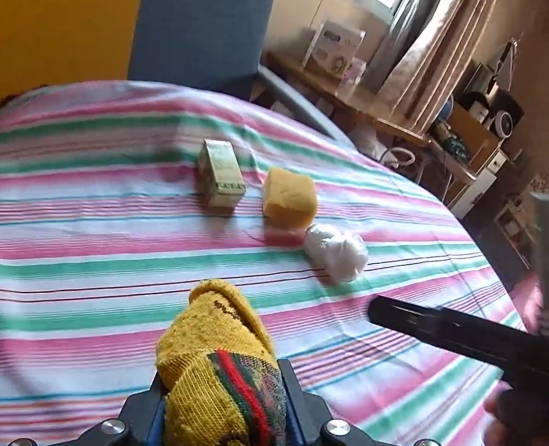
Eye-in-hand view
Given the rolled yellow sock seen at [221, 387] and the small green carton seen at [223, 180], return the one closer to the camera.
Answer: The rolled yellow sock.
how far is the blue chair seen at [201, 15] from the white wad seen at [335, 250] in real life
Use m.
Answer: 0.750 m.
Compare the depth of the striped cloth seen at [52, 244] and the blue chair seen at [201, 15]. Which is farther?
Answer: The blue chair.
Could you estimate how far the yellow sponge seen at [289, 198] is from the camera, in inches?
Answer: 12.7 in.
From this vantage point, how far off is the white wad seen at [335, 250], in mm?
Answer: 306 mm.
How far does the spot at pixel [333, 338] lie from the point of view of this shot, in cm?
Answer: 25.8 cm.
